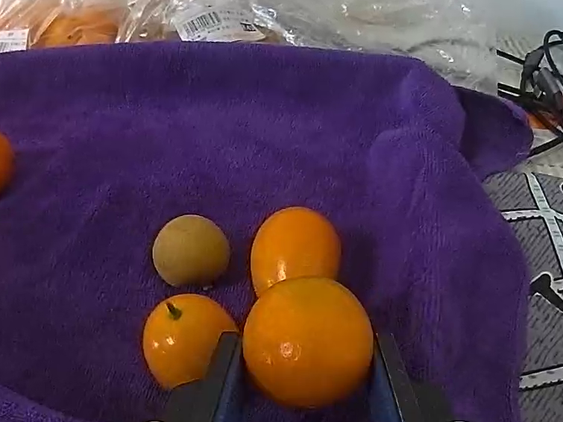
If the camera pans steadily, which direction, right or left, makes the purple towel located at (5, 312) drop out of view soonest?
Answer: right
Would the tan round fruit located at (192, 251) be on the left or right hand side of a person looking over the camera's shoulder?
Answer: left
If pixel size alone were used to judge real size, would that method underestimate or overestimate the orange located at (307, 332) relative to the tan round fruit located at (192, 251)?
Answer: overestimate
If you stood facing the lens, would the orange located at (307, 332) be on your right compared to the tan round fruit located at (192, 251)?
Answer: no
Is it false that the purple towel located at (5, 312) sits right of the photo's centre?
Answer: yes
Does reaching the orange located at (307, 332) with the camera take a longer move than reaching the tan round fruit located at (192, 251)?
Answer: no
